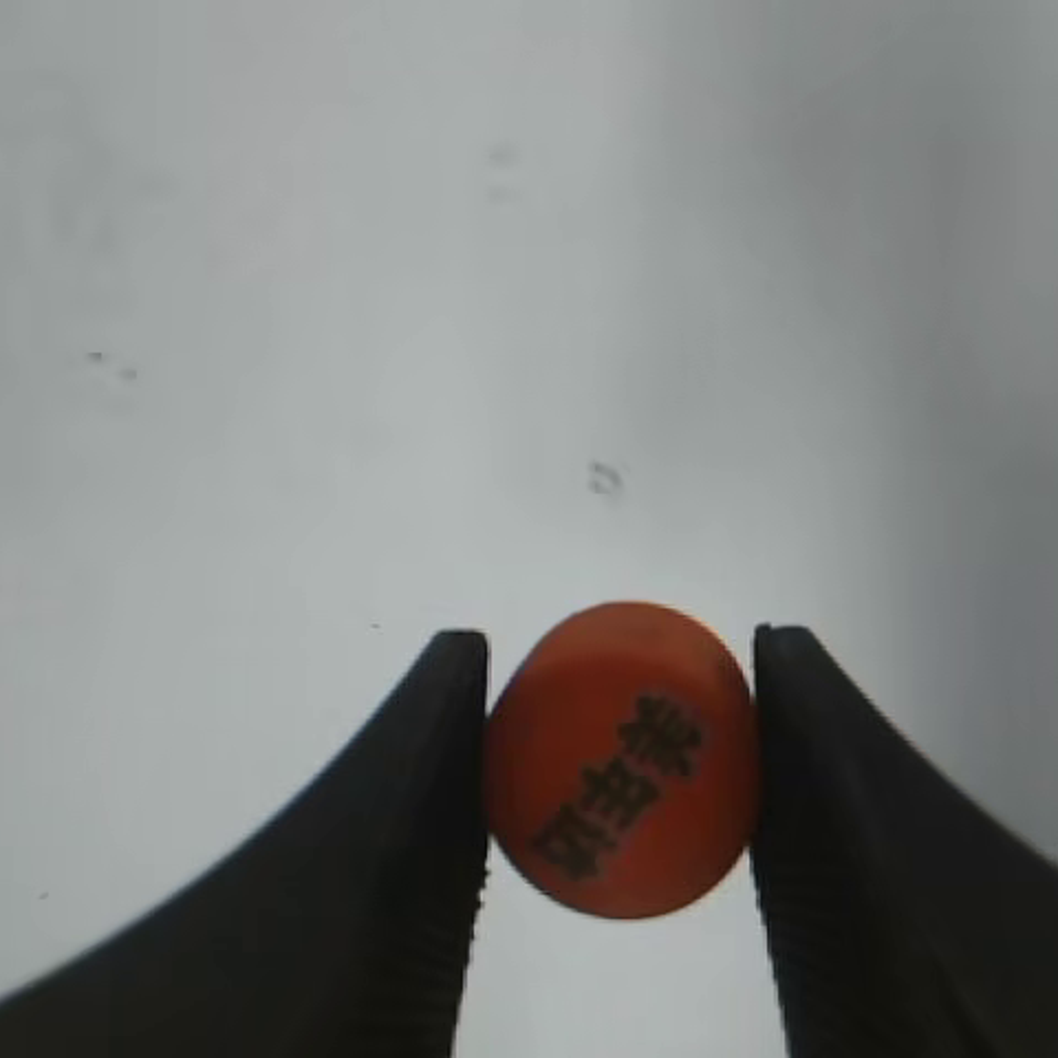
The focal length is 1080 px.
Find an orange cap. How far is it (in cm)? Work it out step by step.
Location: (622, 728)
Edge pixels: (621, 602), (621, 918)
Size in pixels = 918 − 602 = 316 px
Physical size ≈ 3.2 cm
Distance = focal length × physical size / size in pixels = 1080 × 3.2 / 316 = 10.9 cm
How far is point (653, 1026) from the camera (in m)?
0.274
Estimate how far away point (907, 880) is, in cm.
7.3
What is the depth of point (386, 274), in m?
0.269
